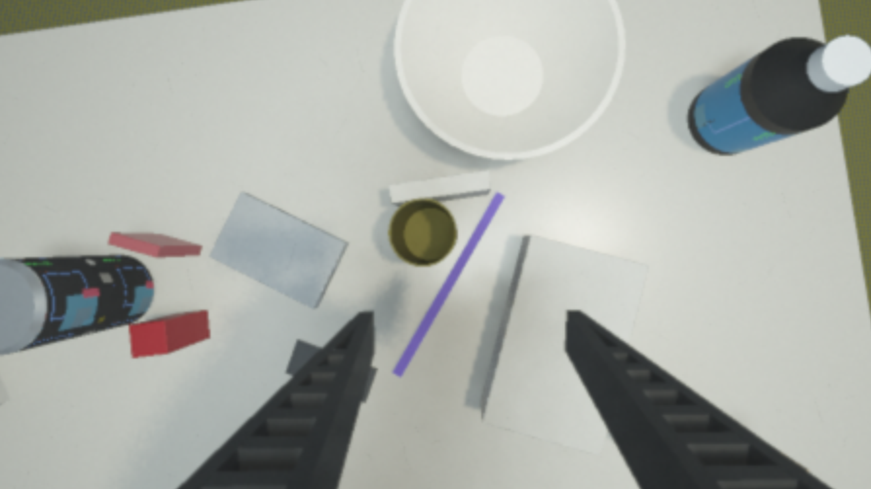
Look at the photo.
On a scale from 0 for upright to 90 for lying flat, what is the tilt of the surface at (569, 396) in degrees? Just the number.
90
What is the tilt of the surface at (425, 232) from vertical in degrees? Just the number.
90
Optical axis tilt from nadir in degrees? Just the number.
4
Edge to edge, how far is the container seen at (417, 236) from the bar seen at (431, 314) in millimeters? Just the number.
7
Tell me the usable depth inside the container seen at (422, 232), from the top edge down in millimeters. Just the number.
76
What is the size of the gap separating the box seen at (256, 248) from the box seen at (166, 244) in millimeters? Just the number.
15
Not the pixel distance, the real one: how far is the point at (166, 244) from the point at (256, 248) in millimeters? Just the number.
69
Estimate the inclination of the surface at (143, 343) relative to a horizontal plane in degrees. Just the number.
0
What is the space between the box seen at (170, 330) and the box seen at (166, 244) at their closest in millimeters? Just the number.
50
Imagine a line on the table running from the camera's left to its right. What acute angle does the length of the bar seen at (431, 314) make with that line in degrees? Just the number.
60
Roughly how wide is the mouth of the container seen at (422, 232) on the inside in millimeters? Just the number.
48
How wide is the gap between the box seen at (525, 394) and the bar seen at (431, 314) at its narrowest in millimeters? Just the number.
31
